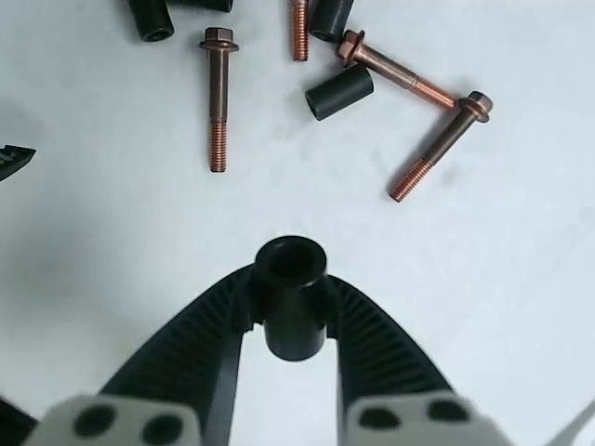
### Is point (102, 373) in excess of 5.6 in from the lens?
Yes.

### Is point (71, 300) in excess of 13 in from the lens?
No.

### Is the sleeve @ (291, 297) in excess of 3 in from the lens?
Yes.

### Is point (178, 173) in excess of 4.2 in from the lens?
Yes.

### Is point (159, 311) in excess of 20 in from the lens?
No.

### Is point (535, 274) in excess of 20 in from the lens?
No.

